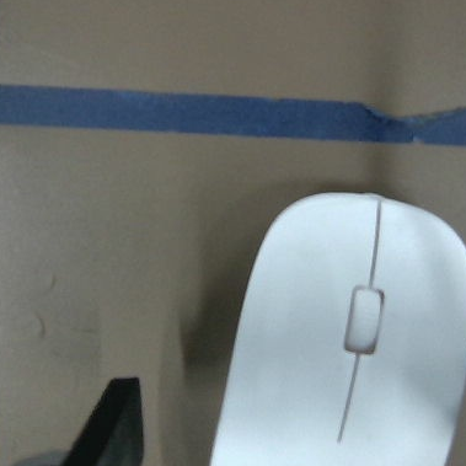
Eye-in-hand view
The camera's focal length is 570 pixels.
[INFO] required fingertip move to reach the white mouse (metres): 0.009 right, then 0.024 up, then 0.023 back
